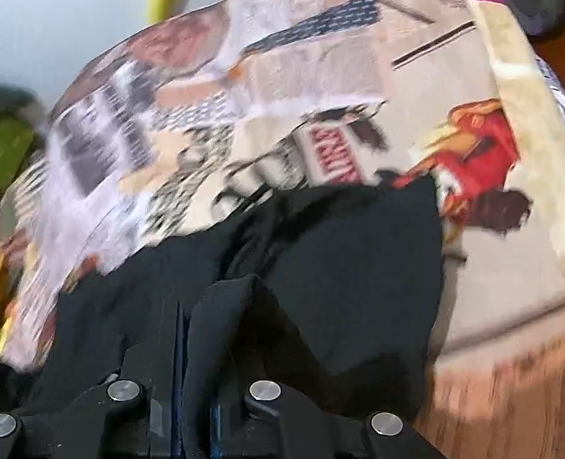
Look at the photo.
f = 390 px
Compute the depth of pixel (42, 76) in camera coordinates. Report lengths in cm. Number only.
132.5

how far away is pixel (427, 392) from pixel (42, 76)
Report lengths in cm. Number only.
171.3

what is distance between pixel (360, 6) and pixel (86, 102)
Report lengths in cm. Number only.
46.1

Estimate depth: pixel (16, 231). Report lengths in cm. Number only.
91.4

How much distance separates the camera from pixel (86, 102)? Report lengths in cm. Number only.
56.9

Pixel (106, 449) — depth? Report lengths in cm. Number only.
6.2

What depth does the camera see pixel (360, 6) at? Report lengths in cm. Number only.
46.7

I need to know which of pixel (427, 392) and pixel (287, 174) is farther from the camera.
pixel (287, 174)

